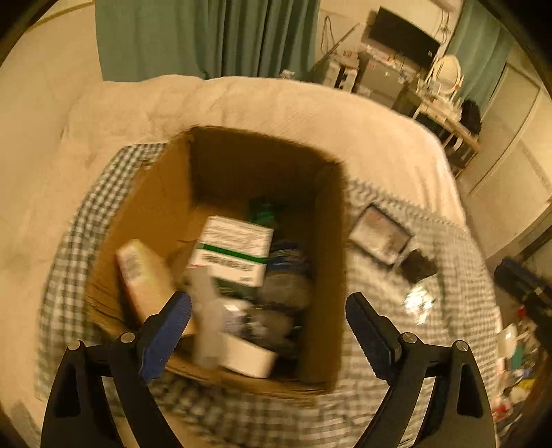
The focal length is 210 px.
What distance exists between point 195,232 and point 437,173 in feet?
2.092

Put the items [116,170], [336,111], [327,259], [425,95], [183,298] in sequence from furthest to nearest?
[425,95]
[336,111]
[116,170]
[327,259]
[183,298]

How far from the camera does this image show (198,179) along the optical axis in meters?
0.307

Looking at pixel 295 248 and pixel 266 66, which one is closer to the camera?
pixel 295 248

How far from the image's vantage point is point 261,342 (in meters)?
0.203

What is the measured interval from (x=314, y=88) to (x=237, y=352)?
61.6cm

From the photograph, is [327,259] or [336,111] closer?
[327,259]

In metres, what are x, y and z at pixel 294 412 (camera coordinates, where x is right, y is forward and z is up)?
(0.031, 0.192, -0.221)

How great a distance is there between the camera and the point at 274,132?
395mm

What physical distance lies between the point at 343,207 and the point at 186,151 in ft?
0.682

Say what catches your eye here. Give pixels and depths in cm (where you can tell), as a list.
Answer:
- shiny wrapper (419, 303): 30.9 cm
- monitor (404, 38)
- open cardboard box (155, 207): 22.1 cm
- beige carton (145, 276): 15.5 cm
- checked cloth (397, 286): 32.0 cm
- cream blanket (276, 103): 42.6 cm

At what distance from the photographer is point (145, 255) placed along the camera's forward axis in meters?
0.173

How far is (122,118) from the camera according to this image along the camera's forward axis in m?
0.388

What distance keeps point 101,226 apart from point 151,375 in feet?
1.001

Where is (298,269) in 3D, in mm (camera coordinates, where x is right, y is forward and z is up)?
(34, 245, -42)

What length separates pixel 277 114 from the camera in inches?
16.21

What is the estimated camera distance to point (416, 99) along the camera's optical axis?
1132mm

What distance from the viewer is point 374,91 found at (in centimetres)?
123.1
